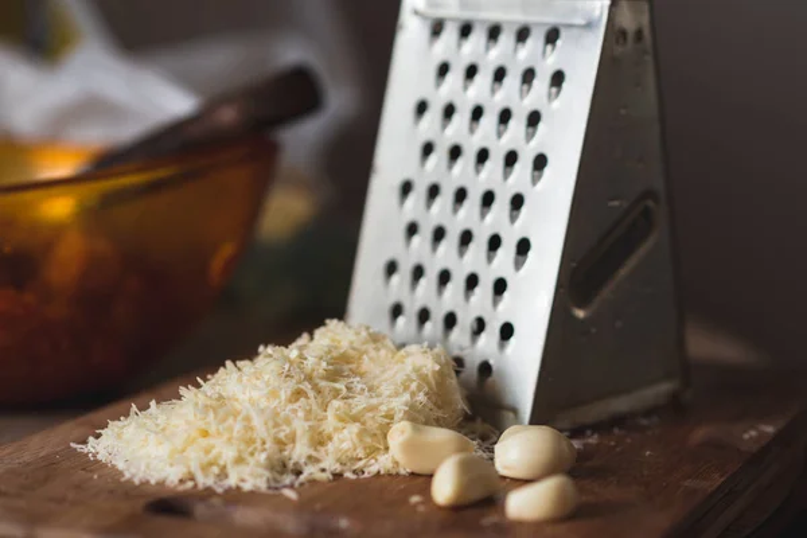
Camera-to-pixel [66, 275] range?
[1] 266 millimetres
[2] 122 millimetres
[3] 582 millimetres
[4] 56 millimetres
3
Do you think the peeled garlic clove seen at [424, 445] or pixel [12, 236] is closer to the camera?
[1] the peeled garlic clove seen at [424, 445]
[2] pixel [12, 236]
1
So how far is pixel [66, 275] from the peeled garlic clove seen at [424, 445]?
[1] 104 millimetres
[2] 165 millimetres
2
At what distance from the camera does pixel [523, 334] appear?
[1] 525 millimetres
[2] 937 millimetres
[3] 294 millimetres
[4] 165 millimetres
1
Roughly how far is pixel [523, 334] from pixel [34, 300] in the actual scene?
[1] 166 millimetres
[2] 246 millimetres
1
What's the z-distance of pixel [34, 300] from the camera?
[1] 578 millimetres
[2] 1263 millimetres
1
